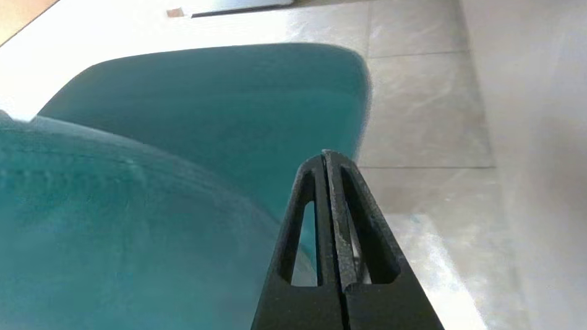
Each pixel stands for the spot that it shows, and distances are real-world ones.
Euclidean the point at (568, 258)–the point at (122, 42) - 2.184 m.
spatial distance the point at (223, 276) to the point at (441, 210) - 0.907 m.
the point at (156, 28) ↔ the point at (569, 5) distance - 2.014 m.
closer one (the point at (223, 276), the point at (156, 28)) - The point at (223, 276).
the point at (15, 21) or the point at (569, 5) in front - The point at (569, 5).
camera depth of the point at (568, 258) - 0.526 m.
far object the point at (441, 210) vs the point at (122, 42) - The point at (122, 42).
